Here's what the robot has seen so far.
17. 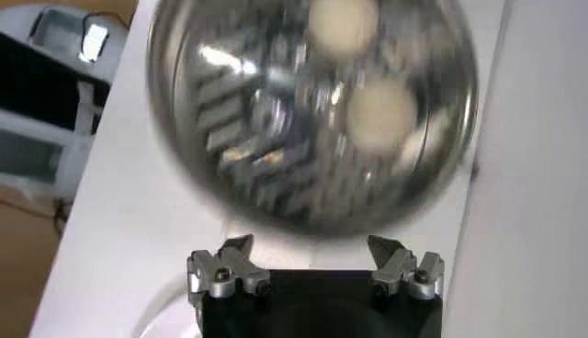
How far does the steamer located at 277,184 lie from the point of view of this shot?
31.9 cm.

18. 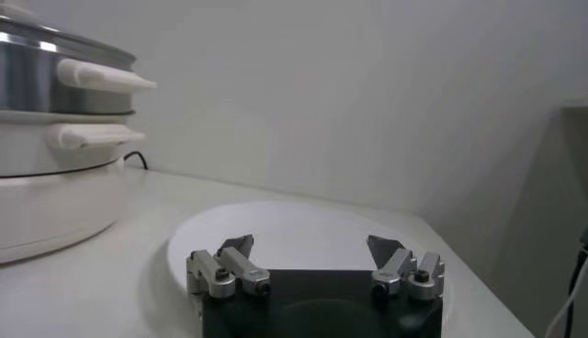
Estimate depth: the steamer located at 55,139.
26.6 cm.

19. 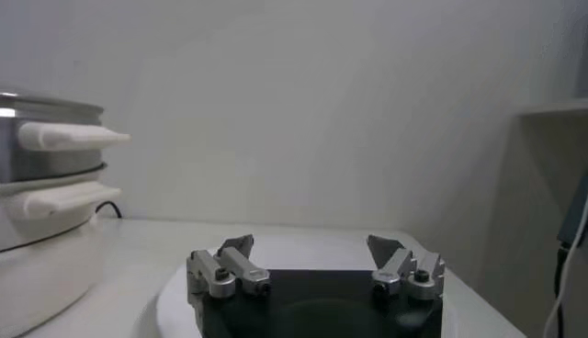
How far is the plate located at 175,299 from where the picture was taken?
30.7 cm.

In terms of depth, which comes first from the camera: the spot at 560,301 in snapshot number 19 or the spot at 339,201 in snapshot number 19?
The spot at 560,301 in snapshot number 19.

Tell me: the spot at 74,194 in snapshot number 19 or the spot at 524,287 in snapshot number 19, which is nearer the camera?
The spot at 74,194 in snapshot number 19.

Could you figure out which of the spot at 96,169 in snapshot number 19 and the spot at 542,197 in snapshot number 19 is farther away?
The spot at 542,197 in snapshot number 19.

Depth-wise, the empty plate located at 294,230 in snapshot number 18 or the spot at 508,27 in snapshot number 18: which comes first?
The empty plate located at 294,230 in snapshot number 18.

